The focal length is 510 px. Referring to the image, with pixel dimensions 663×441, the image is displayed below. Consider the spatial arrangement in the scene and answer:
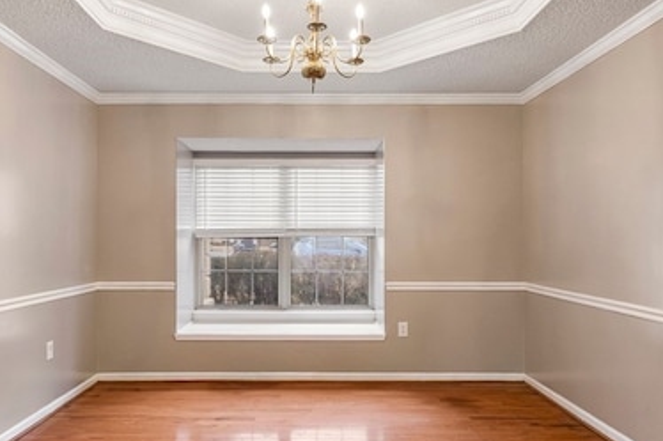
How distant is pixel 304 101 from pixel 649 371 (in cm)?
297

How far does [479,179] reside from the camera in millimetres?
4203

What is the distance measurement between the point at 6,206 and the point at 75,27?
108cm

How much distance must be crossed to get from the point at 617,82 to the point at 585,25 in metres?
0.38

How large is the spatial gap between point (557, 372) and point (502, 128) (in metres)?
1.95

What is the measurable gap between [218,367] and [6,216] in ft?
6.54

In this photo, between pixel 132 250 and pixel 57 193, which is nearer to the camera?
pixel 57 193

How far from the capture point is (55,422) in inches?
123

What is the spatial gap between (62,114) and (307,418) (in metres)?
2.69

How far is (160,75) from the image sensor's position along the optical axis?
3604mm

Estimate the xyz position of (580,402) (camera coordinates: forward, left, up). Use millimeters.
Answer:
(3283, -1607, -1191)

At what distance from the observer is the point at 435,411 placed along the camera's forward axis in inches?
133

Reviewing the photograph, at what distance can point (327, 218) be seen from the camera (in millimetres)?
4757

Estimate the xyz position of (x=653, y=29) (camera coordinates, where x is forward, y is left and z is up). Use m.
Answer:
(2.72, -1.64, 0.97)

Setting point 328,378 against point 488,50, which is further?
point 328,378

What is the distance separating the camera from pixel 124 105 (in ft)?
13.4

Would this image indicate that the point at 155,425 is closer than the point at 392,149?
Yes

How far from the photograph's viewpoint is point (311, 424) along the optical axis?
10.2ft

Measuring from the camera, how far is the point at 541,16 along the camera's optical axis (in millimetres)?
2788

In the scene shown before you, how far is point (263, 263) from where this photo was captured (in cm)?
483

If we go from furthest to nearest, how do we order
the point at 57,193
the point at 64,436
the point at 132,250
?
1. the point at 132,250
2. the point at 57,193
3. the point at 64,436

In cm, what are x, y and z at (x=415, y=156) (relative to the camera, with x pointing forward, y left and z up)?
(420, -68, 51)

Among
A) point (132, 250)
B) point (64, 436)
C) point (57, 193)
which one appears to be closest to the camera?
point (64, 436)
